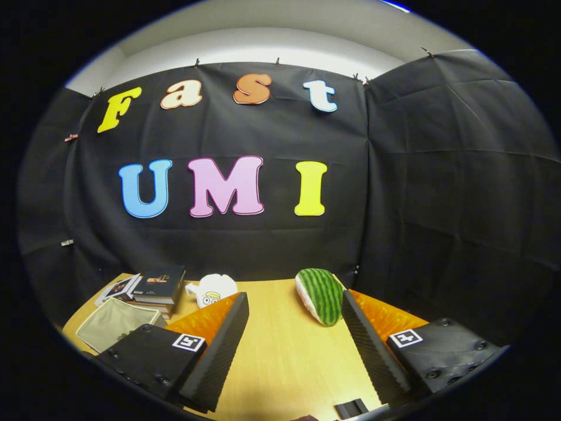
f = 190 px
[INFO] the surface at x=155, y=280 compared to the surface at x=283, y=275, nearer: surface at x=155, y=280
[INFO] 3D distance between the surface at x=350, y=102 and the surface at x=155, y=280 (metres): 1.534
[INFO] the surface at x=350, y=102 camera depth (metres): 1.031
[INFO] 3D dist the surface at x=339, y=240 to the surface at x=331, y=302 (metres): 0.628
